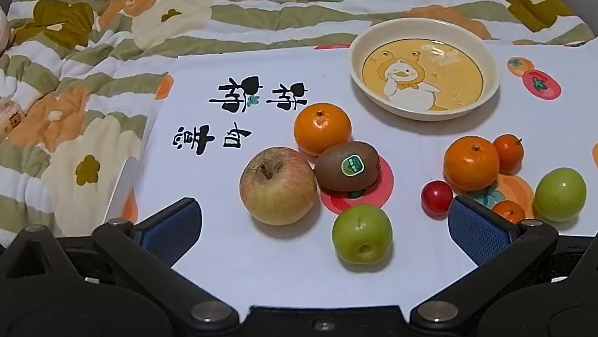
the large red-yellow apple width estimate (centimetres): 7.0
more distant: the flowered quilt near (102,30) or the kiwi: flowered quilt
